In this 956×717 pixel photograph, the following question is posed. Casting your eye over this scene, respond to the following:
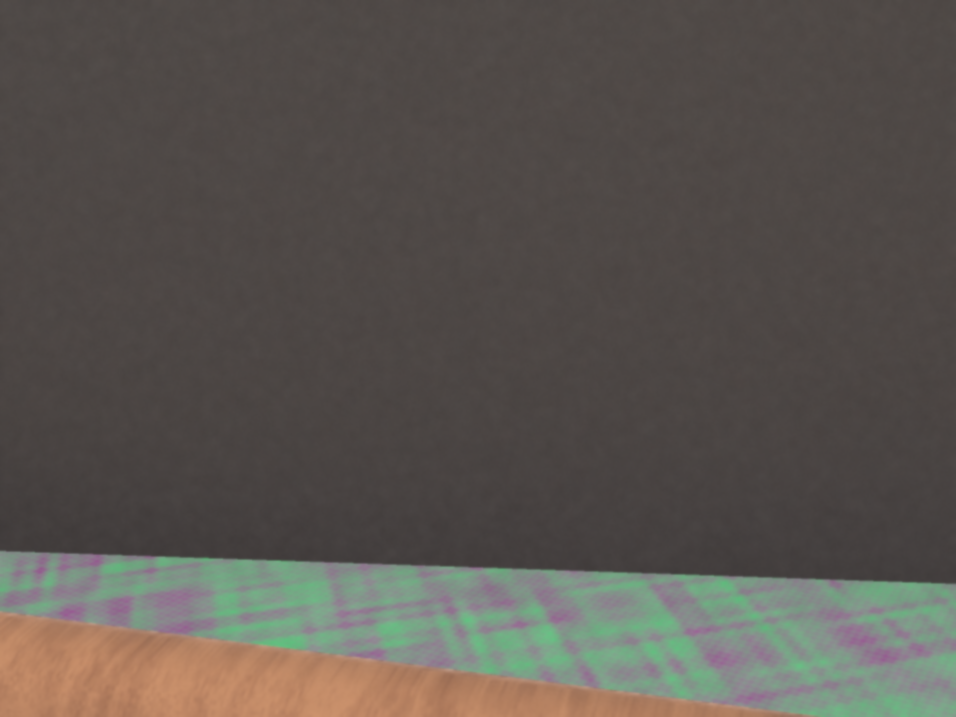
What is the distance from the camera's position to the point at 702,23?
23.2cm

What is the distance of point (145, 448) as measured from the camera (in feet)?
0.903

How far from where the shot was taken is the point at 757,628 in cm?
24.5

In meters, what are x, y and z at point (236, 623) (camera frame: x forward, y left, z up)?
(0.253, 0.049, -0.054)

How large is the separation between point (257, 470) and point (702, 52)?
0.422 ft

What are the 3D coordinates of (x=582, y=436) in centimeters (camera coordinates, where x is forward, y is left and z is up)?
(26.1, -2.2, -1.6)

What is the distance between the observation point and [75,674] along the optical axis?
193mm

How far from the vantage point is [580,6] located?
0.234 metres

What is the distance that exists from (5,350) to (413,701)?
5.58 inches

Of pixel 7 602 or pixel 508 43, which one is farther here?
pixel 7 602

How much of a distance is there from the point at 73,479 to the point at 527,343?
10.9 cm

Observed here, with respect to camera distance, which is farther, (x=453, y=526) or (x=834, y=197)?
(x=453, y=526)

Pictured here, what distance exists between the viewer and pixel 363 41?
0.793 ft

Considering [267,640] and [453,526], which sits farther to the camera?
[453,526]

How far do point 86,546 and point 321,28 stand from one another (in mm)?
130

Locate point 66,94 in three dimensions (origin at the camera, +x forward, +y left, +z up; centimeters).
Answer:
(25.3, 8.4, 5.4)

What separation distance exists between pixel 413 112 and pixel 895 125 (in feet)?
0.302

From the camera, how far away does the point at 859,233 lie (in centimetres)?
24.0

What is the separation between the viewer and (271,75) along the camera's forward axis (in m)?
0.246

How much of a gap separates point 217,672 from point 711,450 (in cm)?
11.5

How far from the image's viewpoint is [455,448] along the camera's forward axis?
0.870 ft
